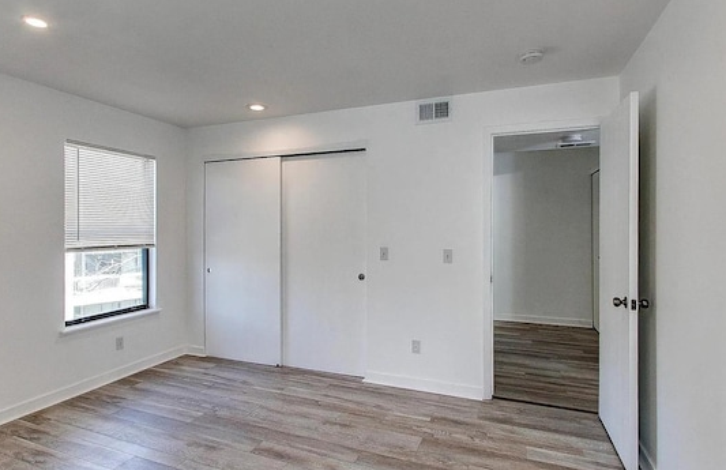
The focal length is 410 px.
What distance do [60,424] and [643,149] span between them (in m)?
4.21

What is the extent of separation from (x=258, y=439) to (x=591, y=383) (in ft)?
9.60

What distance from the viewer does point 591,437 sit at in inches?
108

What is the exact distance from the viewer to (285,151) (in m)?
4.08

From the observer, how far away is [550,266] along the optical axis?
609cm

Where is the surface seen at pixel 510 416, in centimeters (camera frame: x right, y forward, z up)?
(108, 308, -133)

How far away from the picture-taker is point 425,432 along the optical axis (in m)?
2.81

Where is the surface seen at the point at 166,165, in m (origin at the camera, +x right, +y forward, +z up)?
(-2.08, 4.29, 0.74)

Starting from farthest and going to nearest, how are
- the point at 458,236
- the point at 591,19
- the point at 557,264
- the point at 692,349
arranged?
the point at 557,264 → the point at 458,236 → the point at 591,19 → the point at 692,349

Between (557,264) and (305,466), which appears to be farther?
(557,264)

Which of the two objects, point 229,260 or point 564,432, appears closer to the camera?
point 564,432

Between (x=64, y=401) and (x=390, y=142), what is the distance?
3.43 metres

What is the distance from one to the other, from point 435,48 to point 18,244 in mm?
3247

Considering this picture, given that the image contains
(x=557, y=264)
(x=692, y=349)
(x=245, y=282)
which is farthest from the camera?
(x=557, y=264)

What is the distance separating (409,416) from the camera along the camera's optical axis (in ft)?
10.1

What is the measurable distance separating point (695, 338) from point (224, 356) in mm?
3990

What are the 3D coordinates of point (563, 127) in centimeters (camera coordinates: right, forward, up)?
(153, 318, 82)

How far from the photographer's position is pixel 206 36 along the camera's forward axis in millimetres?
2295

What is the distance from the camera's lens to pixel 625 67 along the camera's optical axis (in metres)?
2.82

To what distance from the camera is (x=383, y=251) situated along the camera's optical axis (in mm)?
3698

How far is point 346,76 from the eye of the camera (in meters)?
2.98

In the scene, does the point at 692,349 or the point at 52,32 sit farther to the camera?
the point at 52,32

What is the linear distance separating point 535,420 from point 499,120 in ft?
7.48
